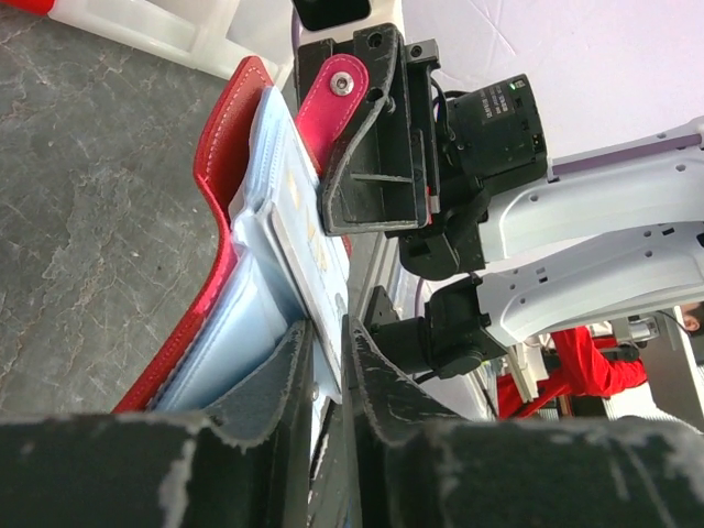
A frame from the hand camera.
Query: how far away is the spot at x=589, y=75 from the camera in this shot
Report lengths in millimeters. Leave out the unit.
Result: 637
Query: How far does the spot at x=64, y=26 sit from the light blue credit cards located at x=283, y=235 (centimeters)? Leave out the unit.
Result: 26.2
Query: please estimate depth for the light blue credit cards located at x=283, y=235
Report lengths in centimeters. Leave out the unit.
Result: 12.4
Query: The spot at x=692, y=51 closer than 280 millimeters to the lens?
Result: no
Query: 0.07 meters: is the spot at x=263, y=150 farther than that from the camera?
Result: yes
